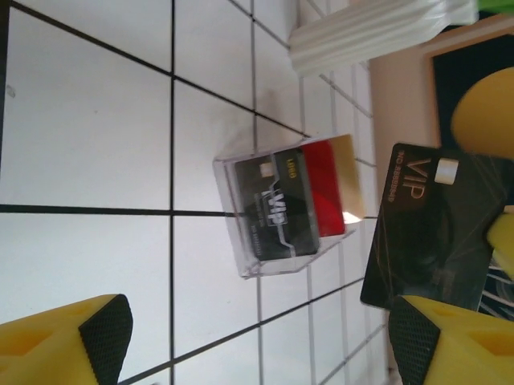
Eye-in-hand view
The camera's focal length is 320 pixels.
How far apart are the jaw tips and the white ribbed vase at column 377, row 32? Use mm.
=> 324
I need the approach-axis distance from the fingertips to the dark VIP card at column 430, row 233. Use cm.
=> 6.3
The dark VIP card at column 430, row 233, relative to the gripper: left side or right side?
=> right
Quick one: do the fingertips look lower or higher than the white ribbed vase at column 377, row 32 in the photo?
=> lower
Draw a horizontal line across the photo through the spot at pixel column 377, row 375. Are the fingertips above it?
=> yes
